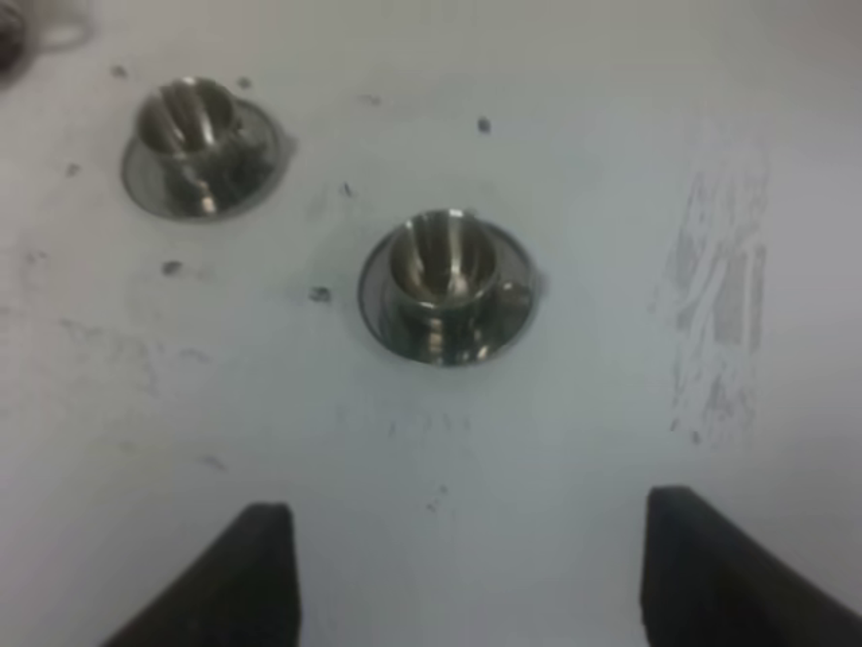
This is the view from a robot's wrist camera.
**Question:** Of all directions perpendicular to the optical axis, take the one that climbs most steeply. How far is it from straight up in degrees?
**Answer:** 60°.

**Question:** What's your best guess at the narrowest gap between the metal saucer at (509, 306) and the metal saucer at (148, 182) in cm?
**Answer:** 8.3 centimetres.

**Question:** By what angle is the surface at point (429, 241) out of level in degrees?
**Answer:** 58°.

